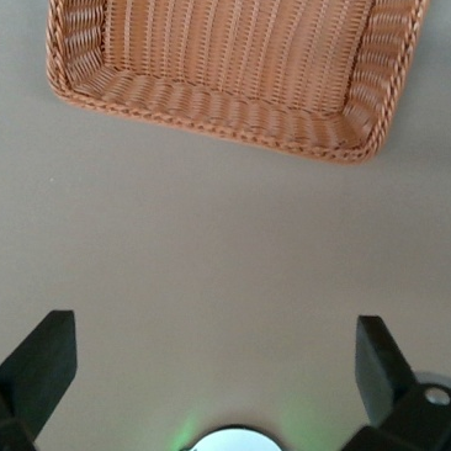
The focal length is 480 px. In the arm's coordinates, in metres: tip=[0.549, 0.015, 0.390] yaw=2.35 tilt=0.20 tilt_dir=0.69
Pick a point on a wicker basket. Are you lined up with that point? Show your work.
Wicker basket: at (240, 1)
Spot straight below the gripper: (241, 126)
Gap right in the picture ≈ 0.001 m
Gap up in the picture ≈ 0.124 m
Picture right, in the arm's axes = (cos(yaw), sin(yaw)) = (cos(2.35), sin(2.35)) = (-0.703, 0.711)
Picture up, in the arm's axes = (-sin(yaw), cos(yaw)) = (-0.711, -0.703)
Move = gap right * picture right + gap up * picture up = 0.001 * (-0.703, 0.711) + 0.124 * (-0.711, -0.703) = (-0.089, -0.086) m
Goal = tip + move = (0.549, 0.015) + (-0.089, -0.086) = (0.460, -0.071) m
Length of the move = sqrt((-0.089)^2 + (-0.086)^2) = 0.124 m
Lined up (within 0.02 m)? 0.124 >= 0.02, so no
